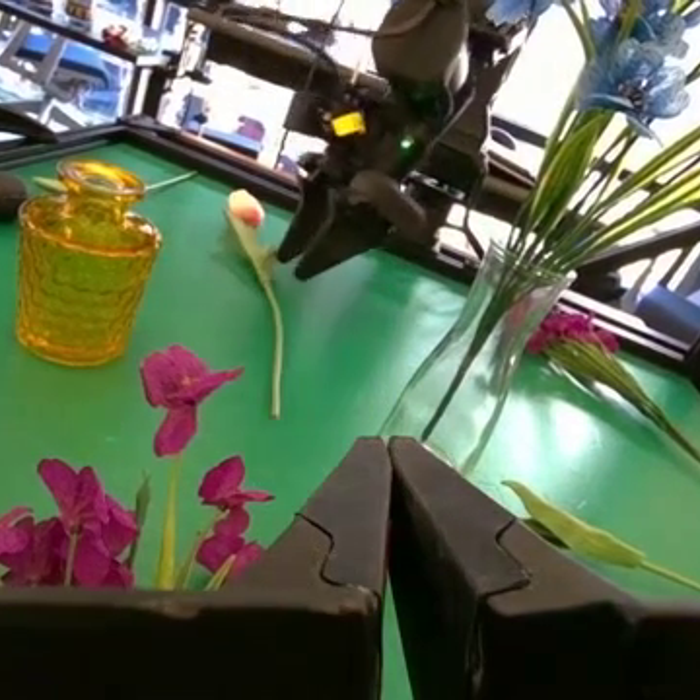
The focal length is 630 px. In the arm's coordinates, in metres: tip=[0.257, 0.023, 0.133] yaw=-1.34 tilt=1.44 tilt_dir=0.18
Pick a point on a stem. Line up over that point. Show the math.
Stem: pixel (166, 574)
Going straight down, the gripper lands: below the image
Gap right in the image ≈ -0.021 m
Gap up in the image ≈ 0.092 m
Image right, in the arm's axes = (cos(yaw), sin(yaw)) = (cos(-1.34), sin(-1.34)) = (0.229, -0.973)
Image up, in the arm's axes = (-sin(yaw), cos(yaw)) = (0.973, 0.229)
Move = gap right × image right + gap up × image up = -0.021 × (0.229, -0.973) + 0.092 × (0.973, 0.229) = (0.085, 0.042) m
New position = tip + move = (0.257, 0.023) + (0.085, 0.042) = (0.342, 0.065) m
Length of the move = √(0.085² + 0.042²) = 0.095 m
Lined up before the move (within 0.02 m)? 0.095 ≥ 0.02, so no
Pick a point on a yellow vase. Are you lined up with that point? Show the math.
Yellow vase: pixel (88, 244)
Going straight down, the gripper lands: below the image
Gap right in the image ≈ -0.108 m
Gap up in the image ≈ 0.224 m
Image right, in the arm's axes = (cos(yaw), sin(yaw)) = (cos(-1.34), sin(-1.34)) = (0.229, -0.973)
Image up, in the arm's axes = (-sin(yaw), cos(yaw)) = (0.973, 0.229)
Move = gap right × image right + gap up × image up = -0.108 × (0.229, -0.973) + 0.224 × (0.973, 0.229) = (0.193, 0.156) m
New position = tip + move = (0.257, 0.023) + (0.193, 0.156) = (0.450, 0.179) m
Length of the move = √(0.193² + 0.156²) = 0.248 m
Lined up (within 0.02 m)? 0.248 ≥ 0.02, so no
